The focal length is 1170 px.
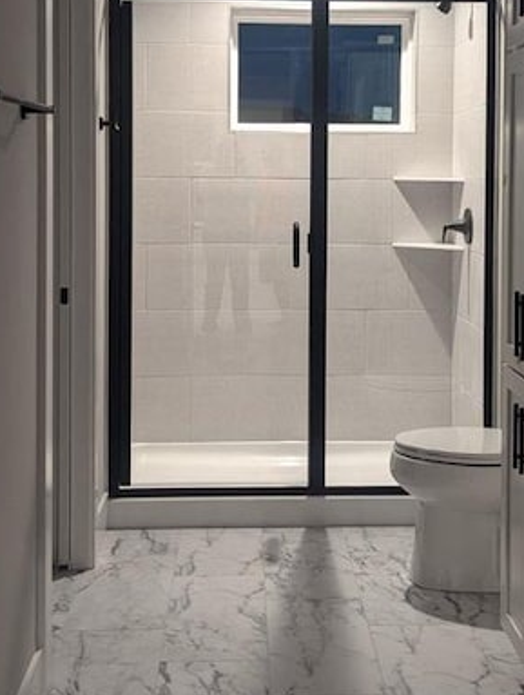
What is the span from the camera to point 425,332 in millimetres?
4668

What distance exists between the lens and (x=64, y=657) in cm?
352

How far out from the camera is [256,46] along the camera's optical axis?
14.5 feet

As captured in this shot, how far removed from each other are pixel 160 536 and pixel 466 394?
4.31 ft

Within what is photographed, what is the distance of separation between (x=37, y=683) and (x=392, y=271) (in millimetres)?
2154

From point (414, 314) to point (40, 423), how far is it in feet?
6.36

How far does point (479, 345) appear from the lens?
456 centimetres

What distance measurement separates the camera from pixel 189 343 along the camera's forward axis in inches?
181

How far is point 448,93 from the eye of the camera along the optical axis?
15.1ft

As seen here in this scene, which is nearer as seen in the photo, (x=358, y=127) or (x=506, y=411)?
(x=506, y=411)

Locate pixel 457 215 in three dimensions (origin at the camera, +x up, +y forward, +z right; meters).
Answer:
(0.53, 4.64, 0.79)

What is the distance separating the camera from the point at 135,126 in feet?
14.6

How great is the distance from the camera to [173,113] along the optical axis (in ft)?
14.6

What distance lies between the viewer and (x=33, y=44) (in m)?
2.87

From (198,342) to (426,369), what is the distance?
920mm

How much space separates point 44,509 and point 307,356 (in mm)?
1622

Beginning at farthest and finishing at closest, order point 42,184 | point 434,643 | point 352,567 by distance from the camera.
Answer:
point 352,567 → point 434,643 → point 42,184

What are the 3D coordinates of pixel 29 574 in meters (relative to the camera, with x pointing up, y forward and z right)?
(-0.57, 3.12, -0.59)

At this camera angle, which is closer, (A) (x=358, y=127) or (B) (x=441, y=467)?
(B) (x=441, y=467)

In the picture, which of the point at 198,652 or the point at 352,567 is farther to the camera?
the point at 352,567

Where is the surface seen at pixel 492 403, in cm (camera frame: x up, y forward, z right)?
(-21, 460, 90)

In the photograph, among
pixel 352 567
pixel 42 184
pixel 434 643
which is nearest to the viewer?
pixel 42 184

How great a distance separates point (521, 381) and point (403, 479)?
3.14 ft
